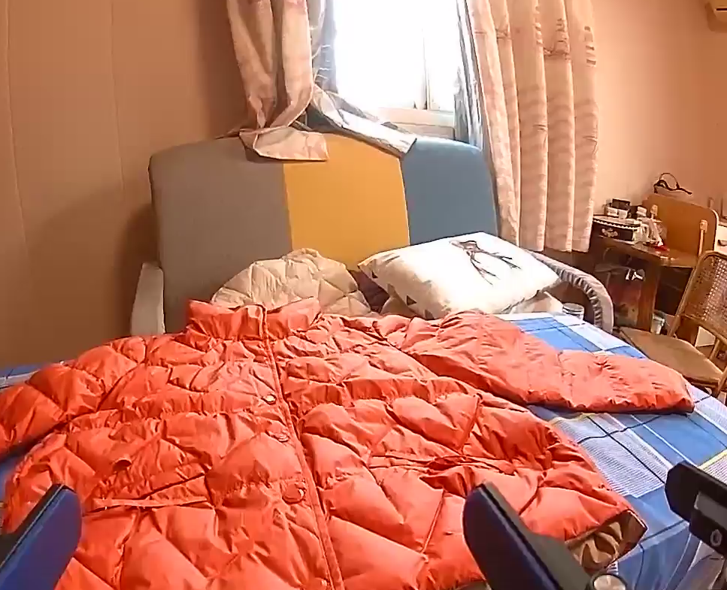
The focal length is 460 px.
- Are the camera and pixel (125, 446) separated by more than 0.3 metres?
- Yes
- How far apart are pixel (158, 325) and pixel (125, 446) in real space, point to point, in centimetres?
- 49.5 centimetres
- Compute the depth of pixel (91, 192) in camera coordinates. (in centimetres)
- 133.0 centimetres or so.
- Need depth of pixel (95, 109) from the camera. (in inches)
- About 49.7 inches from the camera.
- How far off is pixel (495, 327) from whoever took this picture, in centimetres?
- That's 64.0 centimetres.
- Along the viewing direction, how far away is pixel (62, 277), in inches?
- About 53.5 inches.
